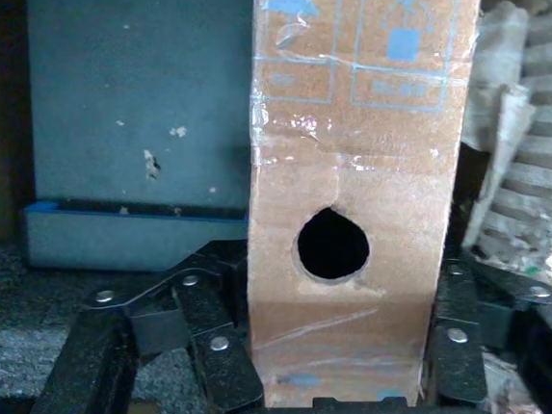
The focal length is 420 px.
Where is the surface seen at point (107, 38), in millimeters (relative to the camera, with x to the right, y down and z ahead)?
(-104, -105, 269)

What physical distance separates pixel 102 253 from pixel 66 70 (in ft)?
0.390

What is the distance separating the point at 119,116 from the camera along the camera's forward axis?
0.280 metres

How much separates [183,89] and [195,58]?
21 millimetres

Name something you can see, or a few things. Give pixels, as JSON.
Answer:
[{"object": "box", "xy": [353, 165]}]

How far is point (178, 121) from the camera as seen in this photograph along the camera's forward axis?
0.279 meters

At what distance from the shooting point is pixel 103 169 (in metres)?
0.287

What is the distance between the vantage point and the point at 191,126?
27.9 centimetres

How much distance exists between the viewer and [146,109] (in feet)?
0.911

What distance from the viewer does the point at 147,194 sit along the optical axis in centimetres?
29.0

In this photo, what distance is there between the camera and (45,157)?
288mm

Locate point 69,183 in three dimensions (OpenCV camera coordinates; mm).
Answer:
(-136, -16, 290)

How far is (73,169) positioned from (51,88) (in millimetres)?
53

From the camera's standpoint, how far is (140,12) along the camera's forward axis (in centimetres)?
26.4

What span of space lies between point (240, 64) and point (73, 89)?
0.352 ft
